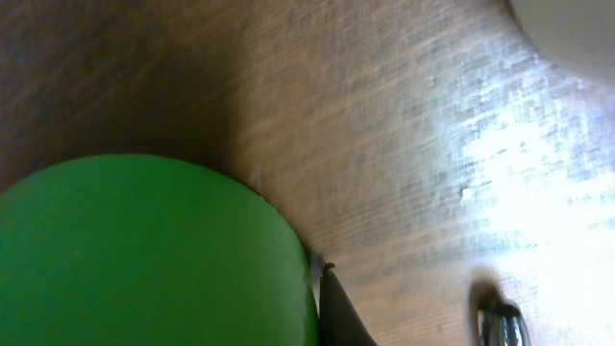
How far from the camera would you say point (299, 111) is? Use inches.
2.7 inches
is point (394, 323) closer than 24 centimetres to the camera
yep
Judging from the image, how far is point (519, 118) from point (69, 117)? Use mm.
103 millimetres
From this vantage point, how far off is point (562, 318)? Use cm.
11.0 centimetres
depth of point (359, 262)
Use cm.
9.5 centimetres
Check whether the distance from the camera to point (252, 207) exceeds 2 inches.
yep
